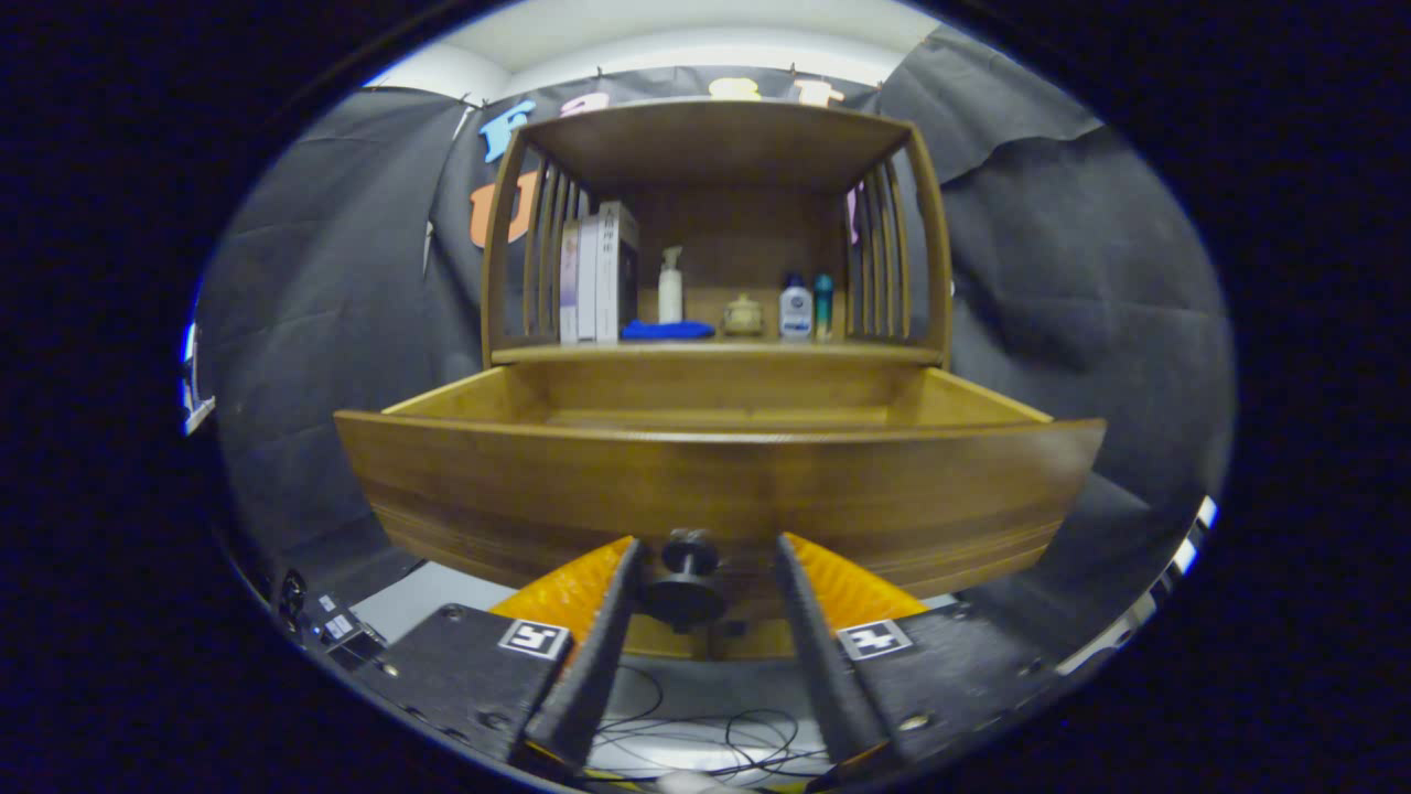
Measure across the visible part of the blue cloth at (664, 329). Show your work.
Real span ≈ 14.6 cm
Edge pixels: (624, 329), (713, 329)
Span in pixels = 713 - 624 = 89 px
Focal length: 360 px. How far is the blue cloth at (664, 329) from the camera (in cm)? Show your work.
Depth = focal length × real span / span in pixels = 360 × 14.6 / 89 = 59.1 cm
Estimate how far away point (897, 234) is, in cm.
39.8
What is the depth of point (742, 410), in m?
0.450
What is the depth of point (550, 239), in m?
0.490
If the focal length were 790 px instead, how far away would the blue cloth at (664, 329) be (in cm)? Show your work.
Depth = focal length × real span / span in pixels = 790 × 14.6 / 89 = 129.6 cm
